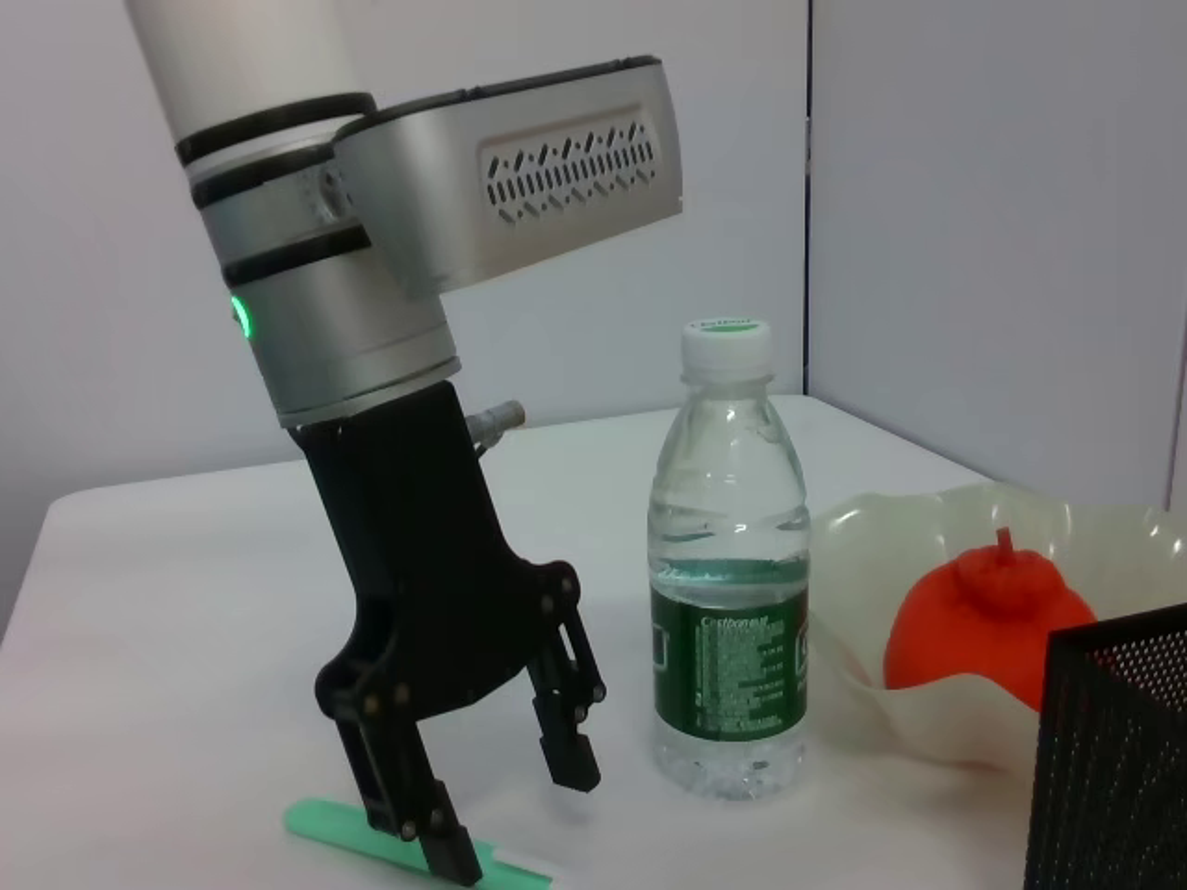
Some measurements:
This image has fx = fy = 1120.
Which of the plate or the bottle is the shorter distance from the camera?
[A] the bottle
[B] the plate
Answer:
A
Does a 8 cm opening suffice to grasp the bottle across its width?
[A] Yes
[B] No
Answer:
A
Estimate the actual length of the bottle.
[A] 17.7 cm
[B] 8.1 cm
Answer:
A
